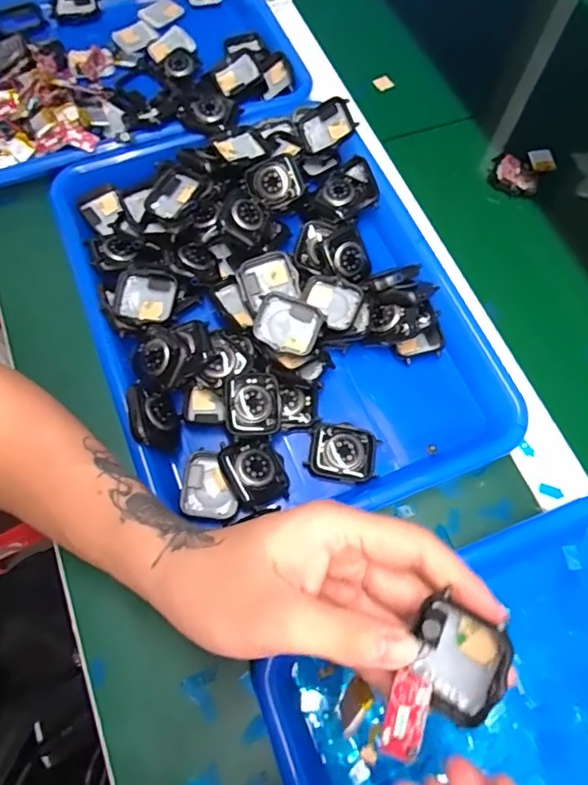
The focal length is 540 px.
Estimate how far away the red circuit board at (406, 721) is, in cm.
21.5
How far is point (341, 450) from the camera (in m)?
0.351
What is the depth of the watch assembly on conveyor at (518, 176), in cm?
47.5
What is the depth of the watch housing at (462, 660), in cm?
21.5
